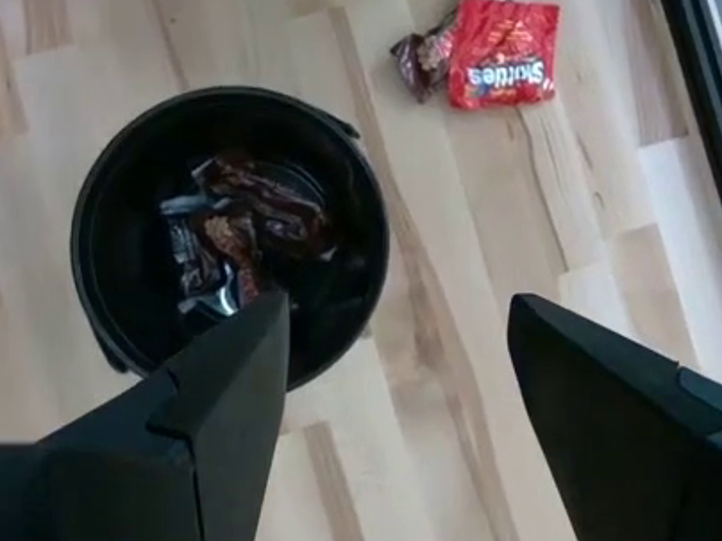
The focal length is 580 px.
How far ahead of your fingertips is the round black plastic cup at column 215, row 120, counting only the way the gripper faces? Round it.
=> about 0.21 meters
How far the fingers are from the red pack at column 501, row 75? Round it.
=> about 0.32 meters
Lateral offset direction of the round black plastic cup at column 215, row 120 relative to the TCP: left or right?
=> left
